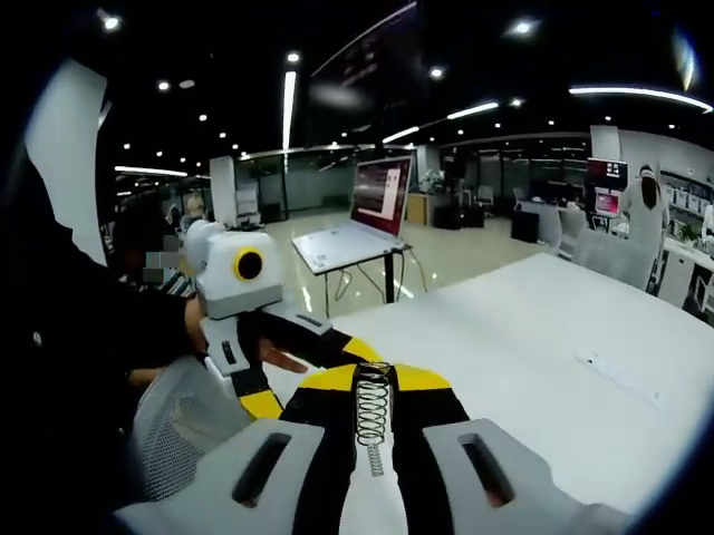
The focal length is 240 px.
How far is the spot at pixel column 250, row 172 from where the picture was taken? About 4.92 m
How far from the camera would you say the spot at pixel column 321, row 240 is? About 0.78 m
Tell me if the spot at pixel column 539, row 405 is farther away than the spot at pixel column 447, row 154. Nope
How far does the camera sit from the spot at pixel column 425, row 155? About 4.91 m
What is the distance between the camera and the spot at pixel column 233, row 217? About 4.51 m
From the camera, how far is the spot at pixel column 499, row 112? About 3.43 m
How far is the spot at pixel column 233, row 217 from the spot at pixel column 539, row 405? About 5.43 m
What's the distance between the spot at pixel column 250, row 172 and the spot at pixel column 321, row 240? About 5.36 m
